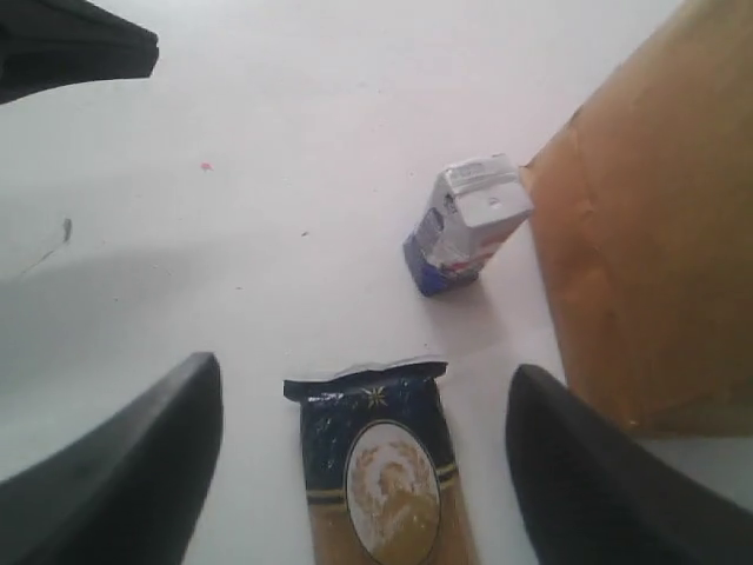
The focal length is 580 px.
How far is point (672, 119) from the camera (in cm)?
29.3
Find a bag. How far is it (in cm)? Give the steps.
Pixel: (380, 470)
Opposite edges: (306, 484), (454, 461)
Size in the image = sqrt((454 - 306)^2 + (484 - 461)^2) = 150 px
True size ≈ 8.3 cm
Depth = focal length * true size / size in the image = 580 * 8.3 / 150 = 32.1 cm
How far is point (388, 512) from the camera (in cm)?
30.7
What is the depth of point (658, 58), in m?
0.311
